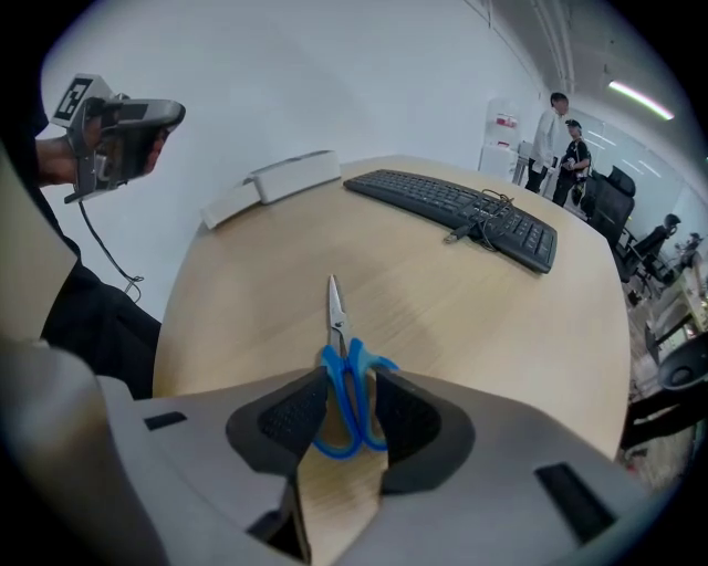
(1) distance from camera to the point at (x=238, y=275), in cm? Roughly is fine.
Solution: Looks like 21cm.
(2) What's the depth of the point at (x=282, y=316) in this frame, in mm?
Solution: It's roughly 155mm from the lens.
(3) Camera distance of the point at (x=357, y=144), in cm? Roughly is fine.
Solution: 65cm or so.
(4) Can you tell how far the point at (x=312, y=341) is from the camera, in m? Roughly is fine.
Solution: 0.14m from the camera.
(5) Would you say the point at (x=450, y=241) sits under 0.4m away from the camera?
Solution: yes
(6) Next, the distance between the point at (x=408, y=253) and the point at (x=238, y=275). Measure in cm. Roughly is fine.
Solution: Around 23cm, point to point.
